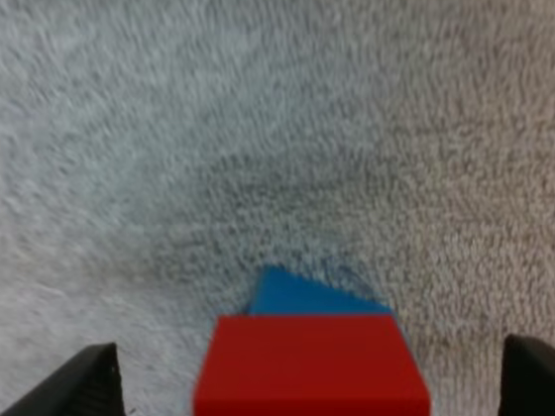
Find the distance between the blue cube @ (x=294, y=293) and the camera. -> The depth is 167 mm.
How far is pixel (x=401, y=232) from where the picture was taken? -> I'd say 171 mm.
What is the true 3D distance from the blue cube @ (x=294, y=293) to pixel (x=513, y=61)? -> Estimated: 84 mm.
